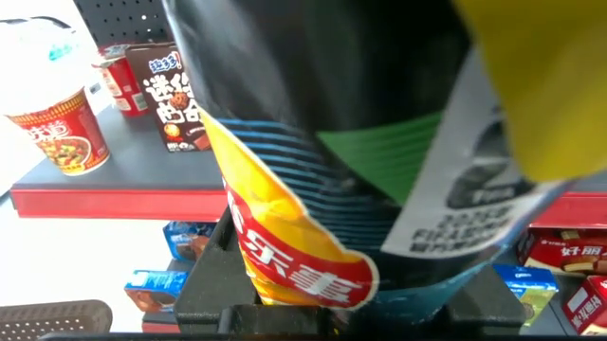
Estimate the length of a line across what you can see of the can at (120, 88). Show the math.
Real size: about 11.5 cm
Edges: (108, 47), (128, 116)
Size in the image = sqrt((128 - 108)^2 + (116 - 47)^2) = 72 px
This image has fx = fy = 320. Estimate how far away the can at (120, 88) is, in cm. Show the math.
Distance = focal length * real size / size in the image = 320 * 11.5 / 72 = 51.1 cm
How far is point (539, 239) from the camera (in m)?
0.638
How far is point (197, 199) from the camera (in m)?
0.379
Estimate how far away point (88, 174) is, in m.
0.404
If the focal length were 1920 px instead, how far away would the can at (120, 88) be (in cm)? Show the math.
Distance = focal length * real size / size in the image = 1920 * 11.5 / 72 = 306.7 cm
